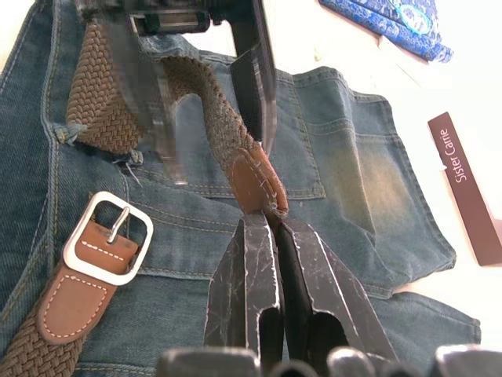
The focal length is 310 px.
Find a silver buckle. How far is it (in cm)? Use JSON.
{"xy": [74, 262], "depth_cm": 15.5}
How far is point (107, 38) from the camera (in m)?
0.12
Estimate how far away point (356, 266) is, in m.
0.28
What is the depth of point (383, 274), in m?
0.29
